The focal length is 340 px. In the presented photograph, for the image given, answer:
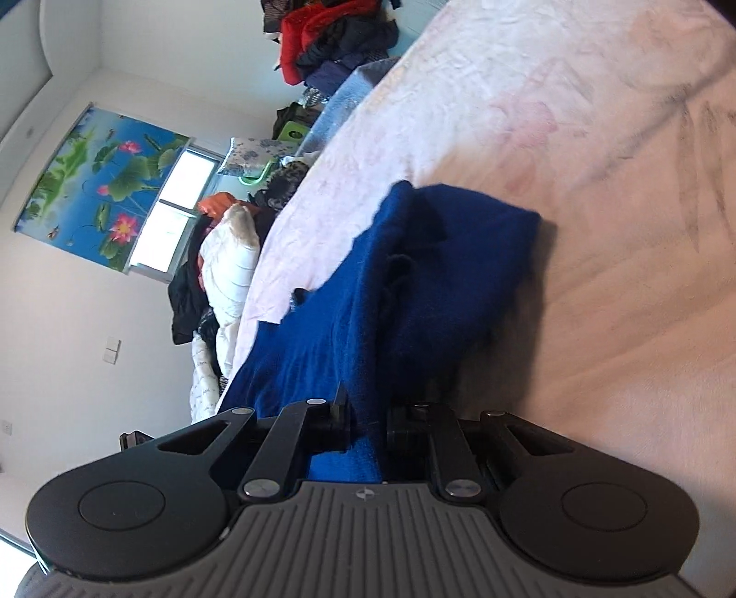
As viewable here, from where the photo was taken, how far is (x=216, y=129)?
2.380 m

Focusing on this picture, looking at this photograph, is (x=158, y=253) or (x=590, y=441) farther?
(x=158, y=253)

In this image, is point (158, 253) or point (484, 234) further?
point (158, 253)

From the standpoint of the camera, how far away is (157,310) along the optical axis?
2016 millimetres

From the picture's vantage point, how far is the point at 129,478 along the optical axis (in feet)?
0.162

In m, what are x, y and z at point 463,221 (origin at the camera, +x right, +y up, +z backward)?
(0.046, 0.040, -0.152)

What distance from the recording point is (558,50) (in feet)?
0.488

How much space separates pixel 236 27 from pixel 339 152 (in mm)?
2231

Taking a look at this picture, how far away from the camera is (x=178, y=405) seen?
1989 millimetres

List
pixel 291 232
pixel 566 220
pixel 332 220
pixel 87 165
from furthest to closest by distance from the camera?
pixel 87 165 > pixel 291 232 > pixel 332 220 > pixel 566 220

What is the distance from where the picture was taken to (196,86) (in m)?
2.228

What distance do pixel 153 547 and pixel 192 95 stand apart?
3274 mm

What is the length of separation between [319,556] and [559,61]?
253 mm

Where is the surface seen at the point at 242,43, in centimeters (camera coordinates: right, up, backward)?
(-88.3, 192.1, -182.8)

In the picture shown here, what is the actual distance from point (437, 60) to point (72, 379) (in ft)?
8.214

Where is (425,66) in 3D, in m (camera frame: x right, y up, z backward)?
(0.073, 0.288, -0.333)

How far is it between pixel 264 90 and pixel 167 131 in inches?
33.42

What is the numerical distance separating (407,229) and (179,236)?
8.126ft

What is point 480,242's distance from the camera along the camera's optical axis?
139mm

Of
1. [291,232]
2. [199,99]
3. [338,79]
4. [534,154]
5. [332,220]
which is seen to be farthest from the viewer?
[199,99]

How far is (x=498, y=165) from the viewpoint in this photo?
18.4 centimetres

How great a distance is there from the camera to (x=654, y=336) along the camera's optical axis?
0.085 metres

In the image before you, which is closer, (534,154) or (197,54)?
(534,154)
